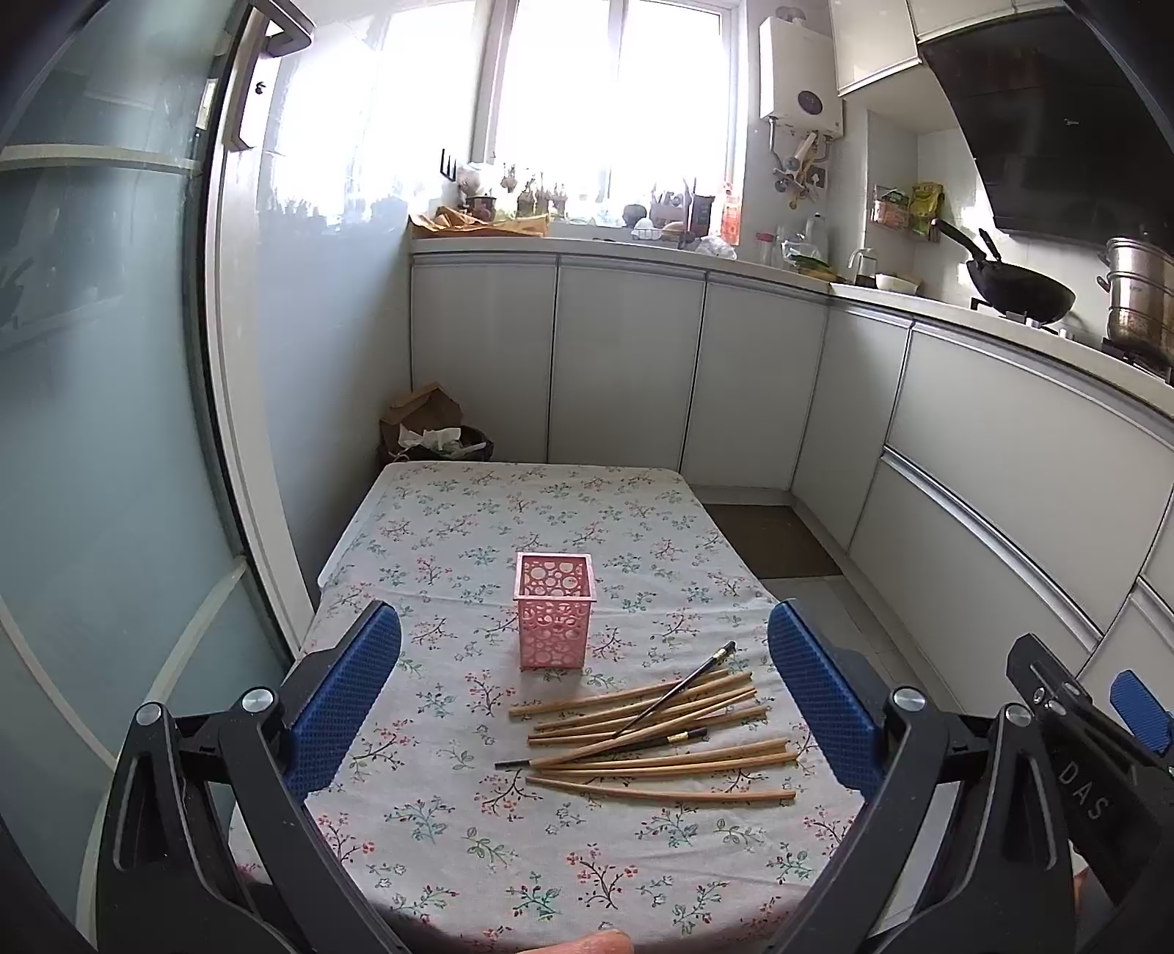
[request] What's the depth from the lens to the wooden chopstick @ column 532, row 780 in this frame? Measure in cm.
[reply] Depth: 31.8 cm.
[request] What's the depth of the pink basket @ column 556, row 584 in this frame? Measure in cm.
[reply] Depth: 47.4 cm.
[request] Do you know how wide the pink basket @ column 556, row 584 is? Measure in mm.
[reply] Something like 67 mm.
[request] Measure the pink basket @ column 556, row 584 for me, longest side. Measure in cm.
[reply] 11.9 cm or so.
